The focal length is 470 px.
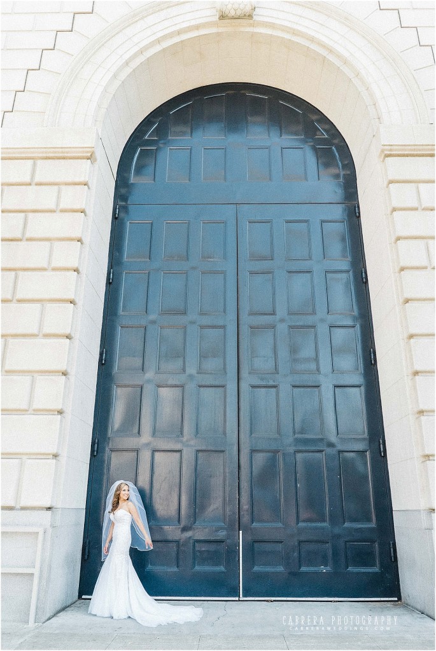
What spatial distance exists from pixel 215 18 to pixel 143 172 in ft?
9.25

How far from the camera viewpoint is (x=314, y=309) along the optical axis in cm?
729

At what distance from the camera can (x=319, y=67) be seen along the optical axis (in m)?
8.05

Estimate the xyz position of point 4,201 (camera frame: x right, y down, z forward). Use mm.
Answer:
(-3024, -1756, 6727)

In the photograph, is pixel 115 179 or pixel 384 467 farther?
pixel 115 179

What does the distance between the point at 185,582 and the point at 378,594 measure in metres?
2.45

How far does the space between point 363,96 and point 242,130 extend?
2.13m

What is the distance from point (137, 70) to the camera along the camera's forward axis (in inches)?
308

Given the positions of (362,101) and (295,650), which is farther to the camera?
(362,101)

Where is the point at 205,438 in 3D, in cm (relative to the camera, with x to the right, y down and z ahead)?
(-17, 160, 666)

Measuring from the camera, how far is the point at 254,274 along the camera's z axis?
7500 millimetres

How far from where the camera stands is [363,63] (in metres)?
7.50

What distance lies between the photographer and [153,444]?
6637mm

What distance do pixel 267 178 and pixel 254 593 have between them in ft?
20.7

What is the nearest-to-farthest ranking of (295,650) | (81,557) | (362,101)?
(295,650) → (81,557) → (362,101)

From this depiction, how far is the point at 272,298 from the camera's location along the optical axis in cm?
736

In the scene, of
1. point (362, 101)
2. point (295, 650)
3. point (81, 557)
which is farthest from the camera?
point (362, 101)

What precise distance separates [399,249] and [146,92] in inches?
202

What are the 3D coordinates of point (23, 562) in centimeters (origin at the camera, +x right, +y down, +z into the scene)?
(-213, 260, 520)

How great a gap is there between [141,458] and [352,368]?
10.8 ft

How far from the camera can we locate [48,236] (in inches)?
259

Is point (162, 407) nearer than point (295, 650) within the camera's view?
No

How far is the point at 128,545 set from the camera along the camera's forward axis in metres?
5.82
